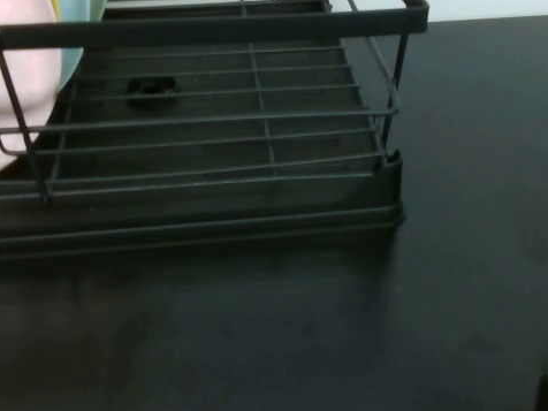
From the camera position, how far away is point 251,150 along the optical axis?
472 millimetres

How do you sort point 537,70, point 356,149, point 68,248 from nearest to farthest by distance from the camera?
1. point 68,248
2. point 356,149
3. point 537,70

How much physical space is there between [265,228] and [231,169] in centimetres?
4.7

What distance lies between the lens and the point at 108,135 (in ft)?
1.566

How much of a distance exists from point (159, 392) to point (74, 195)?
0.138m

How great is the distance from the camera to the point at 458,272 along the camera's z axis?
1.304ft

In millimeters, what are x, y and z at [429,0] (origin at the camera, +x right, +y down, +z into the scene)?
(155, -204, 700)

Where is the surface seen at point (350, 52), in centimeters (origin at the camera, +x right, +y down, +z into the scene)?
(6.4, -12.9, 59.1)

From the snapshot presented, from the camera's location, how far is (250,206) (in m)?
0.424

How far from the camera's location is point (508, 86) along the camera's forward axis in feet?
1.871

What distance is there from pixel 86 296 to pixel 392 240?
17.8cm

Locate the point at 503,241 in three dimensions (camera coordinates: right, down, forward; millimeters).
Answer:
(140, 22, 419)

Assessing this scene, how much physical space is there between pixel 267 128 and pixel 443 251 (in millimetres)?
152

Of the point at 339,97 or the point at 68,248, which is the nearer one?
the point at 68,248

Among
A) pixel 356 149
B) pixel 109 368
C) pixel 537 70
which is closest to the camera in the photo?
pixel 109 368

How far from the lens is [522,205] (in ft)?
1.466

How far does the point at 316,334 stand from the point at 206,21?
0.164 metres

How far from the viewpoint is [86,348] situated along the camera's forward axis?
353 mm

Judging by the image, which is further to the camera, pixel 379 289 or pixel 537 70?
pixel 537 70

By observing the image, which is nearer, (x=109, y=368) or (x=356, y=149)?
(x=109, y=368)

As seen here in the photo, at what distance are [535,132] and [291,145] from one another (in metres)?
0.187

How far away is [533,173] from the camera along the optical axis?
0.475 meters

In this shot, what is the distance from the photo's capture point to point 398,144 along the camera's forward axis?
50.0 cm
